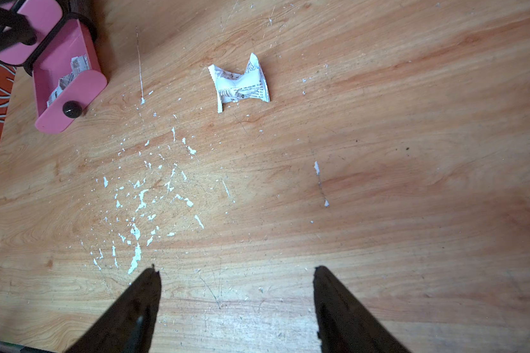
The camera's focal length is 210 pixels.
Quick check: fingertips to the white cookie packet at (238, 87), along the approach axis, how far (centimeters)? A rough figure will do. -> 19cm.
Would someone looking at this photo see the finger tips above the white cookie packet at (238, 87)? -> No.
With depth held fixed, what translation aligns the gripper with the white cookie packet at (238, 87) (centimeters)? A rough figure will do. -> Right by 0cm, up by 5cm.
